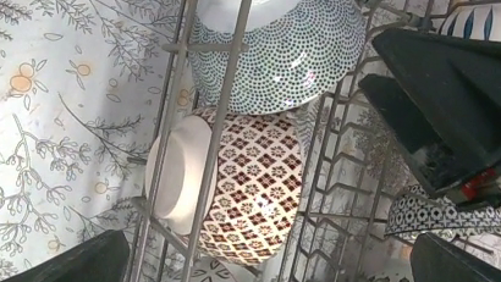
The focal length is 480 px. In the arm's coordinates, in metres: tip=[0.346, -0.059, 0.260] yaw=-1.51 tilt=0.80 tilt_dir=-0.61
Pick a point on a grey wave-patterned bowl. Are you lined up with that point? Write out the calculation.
Grey wave-patterned bowl: at (304, 37)
Going straight down, the gripper lands at: (84, 119)
Error right in the image ≈ 0.088 m
Error up in the image ≈ 0.058 m
Image right, in the arm's axes = (cos(yaw), sin(yaw)) = (cos(-1.51), sin(-1.51)) = (0.061, -0.998)
Image up, in the arm's axes = (-sin(yaw), cos(yaw)) = (0.998, 0.061)
Move = error right × image right + error up × image up = 0.088 × (0.061, -0.998) + 0.058 × (0.998, 0.061) = (0.063, -0.084) m
Target = tip + move = (0.346, -0.059) + (0.063, -0.084) = (0.409, -0.143) m
Length of the move = √(0.063² + (-0.084)²) = 0.105 m
Lined up (within 0.02 m)? 0.105 ≥ 0.02, so no
